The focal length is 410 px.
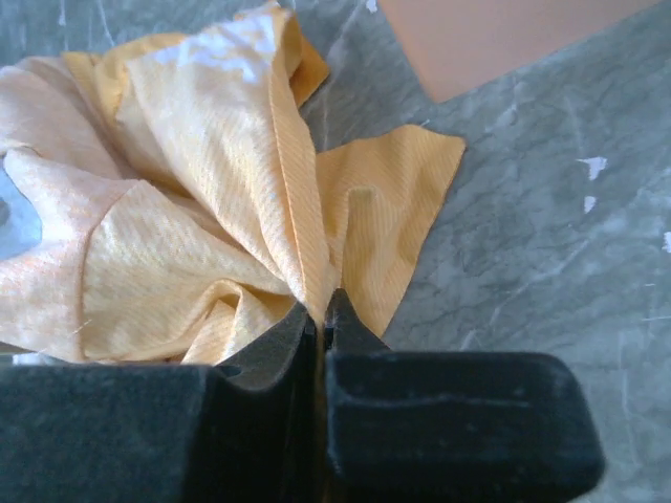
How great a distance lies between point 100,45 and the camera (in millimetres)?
334

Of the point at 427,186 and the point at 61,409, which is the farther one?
the point at 427,186

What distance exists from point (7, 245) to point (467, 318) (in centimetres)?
19.4

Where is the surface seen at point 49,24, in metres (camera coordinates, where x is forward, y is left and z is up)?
(0.371, 0.267, 0.204)

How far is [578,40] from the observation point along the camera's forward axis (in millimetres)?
180

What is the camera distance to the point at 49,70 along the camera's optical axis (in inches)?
8.62

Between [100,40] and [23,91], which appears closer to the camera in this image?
[23,91]

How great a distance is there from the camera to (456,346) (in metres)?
0.19

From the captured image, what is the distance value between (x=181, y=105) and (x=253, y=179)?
0.06m

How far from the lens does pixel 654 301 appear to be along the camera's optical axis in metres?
0.16

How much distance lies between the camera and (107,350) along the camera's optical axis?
170mm

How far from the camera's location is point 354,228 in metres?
0.19

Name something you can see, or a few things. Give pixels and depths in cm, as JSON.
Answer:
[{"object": "pillowcase", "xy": [231, 210], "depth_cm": 16.1}]

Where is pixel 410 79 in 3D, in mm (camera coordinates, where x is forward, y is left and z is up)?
(213, -35, 88)

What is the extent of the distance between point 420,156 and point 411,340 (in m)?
0.09

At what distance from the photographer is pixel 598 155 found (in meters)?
0.17

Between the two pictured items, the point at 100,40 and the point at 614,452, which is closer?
the point at 614,452

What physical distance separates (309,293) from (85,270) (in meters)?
0.09
